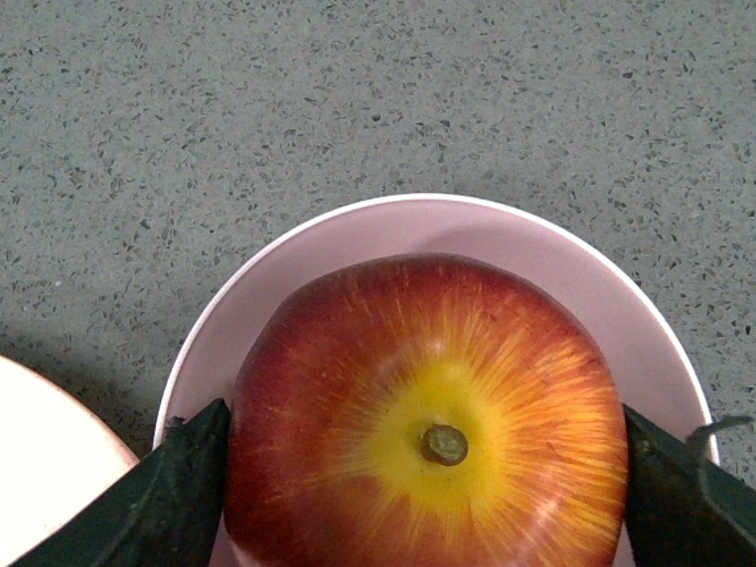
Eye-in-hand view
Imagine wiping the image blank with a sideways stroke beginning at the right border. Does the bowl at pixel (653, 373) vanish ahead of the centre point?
yes
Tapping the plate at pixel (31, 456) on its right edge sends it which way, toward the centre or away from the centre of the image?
away from the centre
